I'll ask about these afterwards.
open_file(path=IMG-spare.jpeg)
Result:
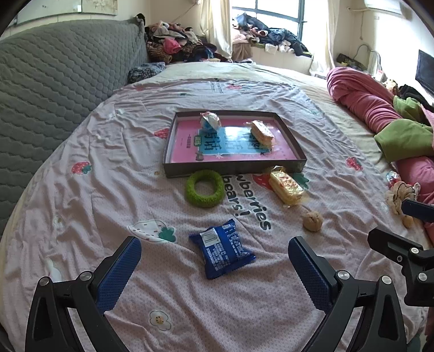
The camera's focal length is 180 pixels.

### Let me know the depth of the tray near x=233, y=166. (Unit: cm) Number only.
34.7

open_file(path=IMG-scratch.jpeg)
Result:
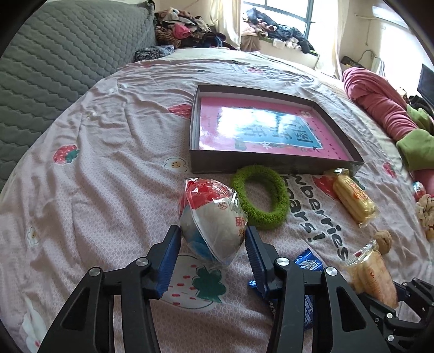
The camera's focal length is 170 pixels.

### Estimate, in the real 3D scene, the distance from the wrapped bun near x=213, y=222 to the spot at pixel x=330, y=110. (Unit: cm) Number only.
53.3

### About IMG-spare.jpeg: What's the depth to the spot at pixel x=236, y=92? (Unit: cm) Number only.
67.7

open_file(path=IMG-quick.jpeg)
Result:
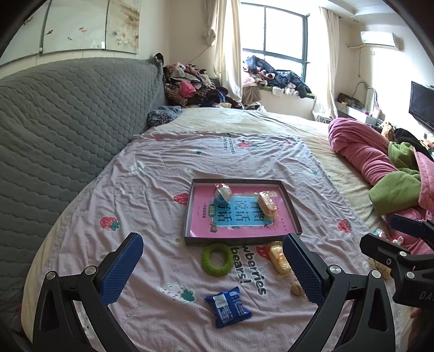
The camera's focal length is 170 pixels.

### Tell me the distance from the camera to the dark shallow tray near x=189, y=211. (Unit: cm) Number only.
47.3

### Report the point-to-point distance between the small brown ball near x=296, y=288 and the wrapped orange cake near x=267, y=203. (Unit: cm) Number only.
26.0

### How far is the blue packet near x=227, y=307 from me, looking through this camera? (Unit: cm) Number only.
25.3

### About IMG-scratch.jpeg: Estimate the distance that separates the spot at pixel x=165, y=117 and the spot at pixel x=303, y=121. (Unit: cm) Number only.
29.6

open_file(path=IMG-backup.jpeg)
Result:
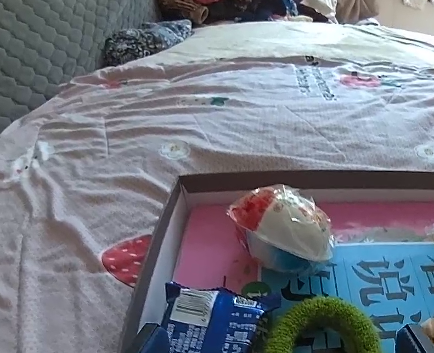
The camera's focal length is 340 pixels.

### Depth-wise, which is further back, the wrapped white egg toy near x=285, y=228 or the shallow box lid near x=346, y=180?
shallow box lid

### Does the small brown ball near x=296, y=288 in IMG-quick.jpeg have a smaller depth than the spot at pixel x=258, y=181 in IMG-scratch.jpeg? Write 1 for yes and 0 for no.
0

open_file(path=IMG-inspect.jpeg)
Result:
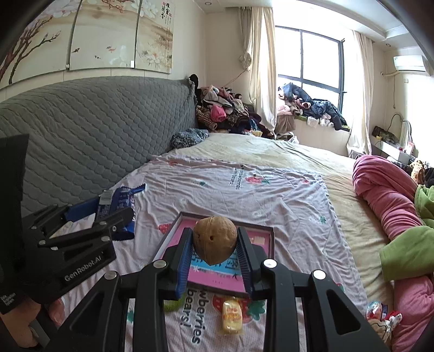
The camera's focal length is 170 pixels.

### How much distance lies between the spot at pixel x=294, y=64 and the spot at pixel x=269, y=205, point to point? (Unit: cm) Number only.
330.1

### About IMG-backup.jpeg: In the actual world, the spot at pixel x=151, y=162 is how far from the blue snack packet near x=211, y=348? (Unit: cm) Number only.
23.9

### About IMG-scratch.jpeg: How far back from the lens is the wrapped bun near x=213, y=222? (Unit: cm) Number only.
10.8

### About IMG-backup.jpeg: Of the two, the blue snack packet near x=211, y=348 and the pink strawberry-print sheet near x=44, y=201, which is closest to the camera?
blue snack packet

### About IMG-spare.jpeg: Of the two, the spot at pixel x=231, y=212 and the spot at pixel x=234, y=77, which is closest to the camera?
spot at pixel x=231, y=212

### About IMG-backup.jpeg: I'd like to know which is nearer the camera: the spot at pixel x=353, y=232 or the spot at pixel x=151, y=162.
spot at pixel x=353, y=232

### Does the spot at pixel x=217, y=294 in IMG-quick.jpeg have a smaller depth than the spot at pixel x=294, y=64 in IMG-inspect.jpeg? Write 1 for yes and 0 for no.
1

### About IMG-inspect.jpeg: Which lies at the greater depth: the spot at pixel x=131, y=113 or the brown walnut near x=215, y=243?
spot at pixel x=131, y=113

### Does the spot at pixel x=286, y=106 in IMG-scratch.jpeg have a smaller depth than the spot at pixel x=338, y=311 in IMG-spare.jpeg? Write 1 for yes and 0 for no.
0

